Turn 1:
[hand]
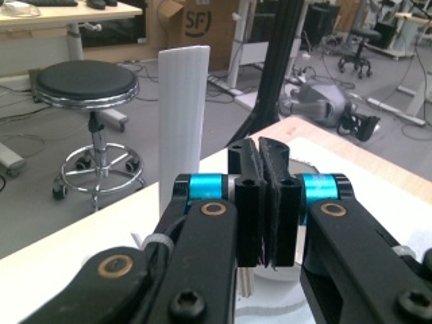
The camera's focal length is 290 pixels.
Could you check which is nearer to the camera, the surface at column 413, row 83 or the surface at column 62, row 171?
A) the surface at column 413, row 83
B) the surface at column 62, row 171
B) the surface at column 62, row 171
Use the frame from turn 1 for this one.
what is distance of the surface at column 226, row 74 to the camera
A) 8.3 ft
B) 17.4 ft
A) 8.3 ft
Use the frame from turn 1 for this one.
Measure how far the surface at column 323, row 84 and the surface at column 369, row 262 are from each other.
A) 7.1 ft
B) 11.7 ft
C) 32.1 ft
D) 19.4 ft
A) 7.1 ft
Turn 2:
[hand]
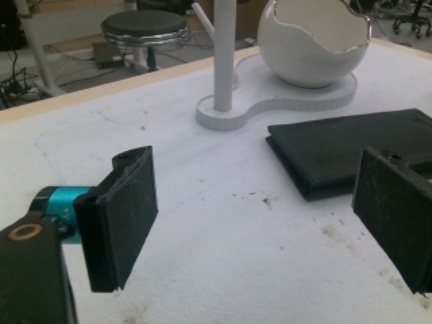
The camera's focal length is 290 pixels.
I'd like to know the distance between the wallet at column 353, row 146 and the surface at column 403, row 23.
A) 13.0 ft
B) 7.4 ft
A) 13.0 ft
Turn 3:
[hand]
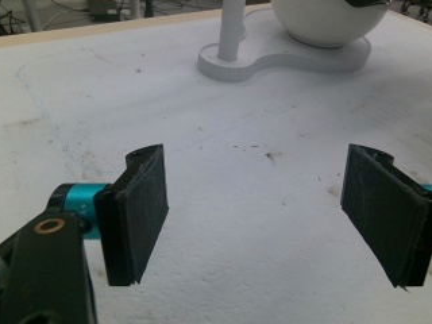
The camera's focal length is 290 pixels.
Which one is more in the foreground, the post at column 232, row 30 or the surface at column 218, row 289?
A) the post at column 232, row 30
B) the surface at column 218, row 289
B) the surface at column 218, row 289
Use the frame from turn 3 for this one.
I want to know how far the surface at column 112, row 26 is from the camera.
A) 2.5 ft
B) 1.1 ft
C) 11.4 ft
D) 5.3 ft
B) 1.1 ft
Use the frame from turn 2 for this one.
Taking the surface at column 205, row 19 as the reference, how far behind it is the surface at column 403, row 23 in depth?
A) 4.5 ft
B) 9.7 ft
B) 9.7 ft
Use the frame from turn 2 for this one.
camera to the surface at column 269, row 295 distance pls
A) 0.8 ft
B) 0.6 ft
B) 0.6 ft
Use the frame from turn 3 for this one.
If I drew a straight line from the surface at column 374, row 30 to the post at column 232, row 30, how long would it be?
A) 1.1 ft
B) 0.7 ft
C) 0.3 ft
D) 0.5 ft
A) 1.1 ft
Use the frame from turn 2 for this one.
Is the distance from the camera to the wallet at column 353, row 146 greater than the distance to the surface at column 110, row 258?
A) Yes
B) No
A) Yes
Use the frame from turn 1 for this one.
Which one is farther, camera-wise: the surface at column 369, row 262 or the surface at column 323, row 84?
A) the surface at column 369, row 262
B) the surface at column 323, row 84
B) the surface at column 323, row 84
